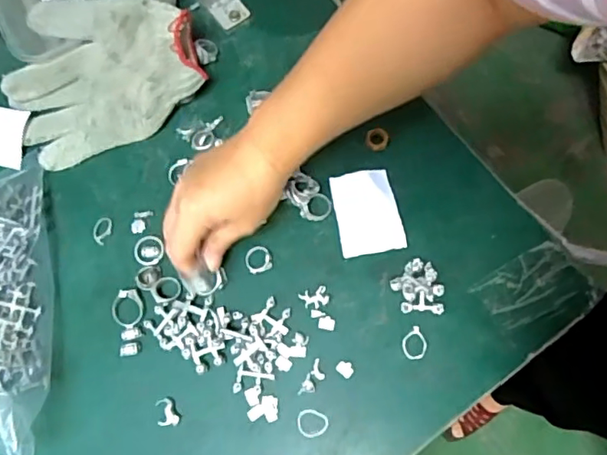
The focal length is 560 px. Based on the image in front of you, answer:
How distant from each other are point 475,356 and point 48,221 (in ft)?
1.256

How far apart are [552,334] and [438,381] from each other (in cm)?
9.8

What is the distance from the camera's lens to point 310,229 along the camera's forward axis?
0.474 m

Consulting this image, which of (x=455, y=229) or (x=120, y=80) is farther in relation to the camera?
(x=120, y=80)

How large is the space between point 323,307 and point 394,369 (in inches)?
2.90

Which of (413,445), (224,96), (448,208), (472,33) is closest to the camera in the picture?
(472,33)

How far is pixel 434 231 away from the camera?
46.4 cm

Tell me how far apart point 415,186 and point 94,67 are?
12.05 inches

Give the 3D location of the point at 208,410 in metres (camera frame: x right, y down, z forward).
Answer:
(-0.074, 0.142, 0.437)

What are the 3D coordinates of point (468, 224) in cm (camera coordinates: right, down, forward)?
(13.9, -0.2, 46.1)

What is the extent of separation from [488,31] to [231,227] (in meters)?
0.217

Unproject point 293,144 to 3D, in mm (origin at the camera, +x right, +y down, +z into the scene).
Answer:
(-6, -56, 375)

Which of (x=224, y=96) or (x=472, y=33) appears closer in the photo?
(x=472, y=33)

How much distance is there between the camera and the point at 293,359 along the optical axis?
44.2 centimetres

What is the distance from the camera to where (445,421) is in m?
0.425

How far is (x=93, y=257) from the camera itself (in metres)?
0.484

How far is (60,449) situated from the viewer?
441mm

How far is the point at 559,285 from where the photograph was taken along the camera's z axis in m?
0.442

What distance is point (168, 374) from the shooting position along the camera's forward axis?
447 mm

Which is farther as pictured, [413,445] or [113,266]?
[113,266]

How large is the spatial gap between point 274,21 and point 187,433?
0.383 m

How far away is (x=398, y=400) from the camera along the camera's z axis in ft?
1.414

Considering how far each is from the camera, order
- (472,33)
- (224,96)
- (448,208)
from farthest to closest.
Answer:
(224,96), (448,208), (472,33)
